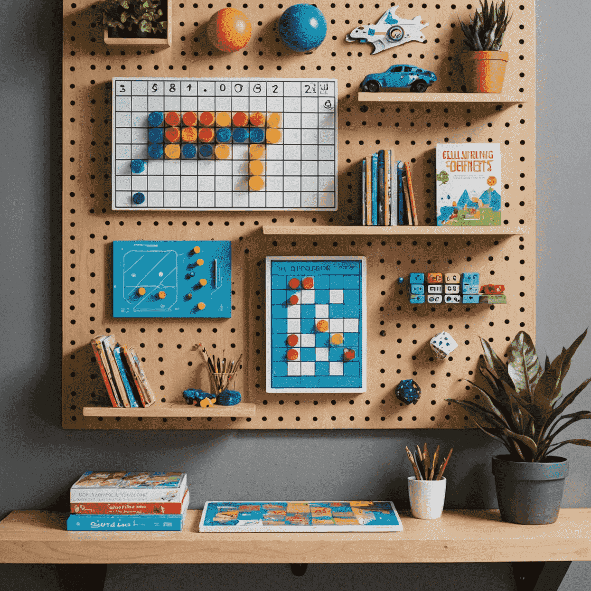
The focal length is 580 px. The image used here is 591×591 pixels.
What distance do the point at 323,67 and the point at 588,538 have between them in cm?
148

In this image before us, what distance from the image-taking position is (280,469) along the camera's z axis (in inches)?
69.3

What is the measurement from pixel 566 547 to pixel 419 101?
1.23 metres

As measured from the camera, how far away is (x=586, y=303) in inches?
69.6

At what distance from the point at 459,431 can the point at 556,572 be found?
1.49ft

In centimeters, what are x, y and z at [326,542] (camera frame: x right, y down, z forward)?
(8, 63, 149)

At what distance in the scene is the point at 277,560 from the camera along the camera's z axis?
4.87 feet

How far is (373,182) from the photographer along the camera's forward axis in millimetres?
1615

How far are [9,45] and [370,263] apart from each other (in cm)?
126

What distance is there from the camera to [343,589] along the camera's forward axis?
5.79ft

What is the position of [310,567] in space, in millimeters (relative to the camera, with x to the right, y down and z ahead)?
(46, 819, 1767)

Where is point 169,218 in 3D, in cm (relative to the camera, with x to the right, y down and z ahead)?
(-38, -23, 174)

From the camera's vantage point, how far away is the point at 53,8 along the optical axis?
174 cm

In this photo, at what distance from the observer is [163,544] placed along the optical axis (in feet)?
4.91

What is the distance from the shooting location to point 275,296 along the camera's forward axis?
5.65 ft

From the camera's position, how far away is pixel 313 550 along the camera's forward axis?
1483 millimetres

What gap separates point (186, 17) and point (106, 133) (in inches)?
16.4

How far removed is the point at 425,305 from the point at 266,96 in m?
0.78
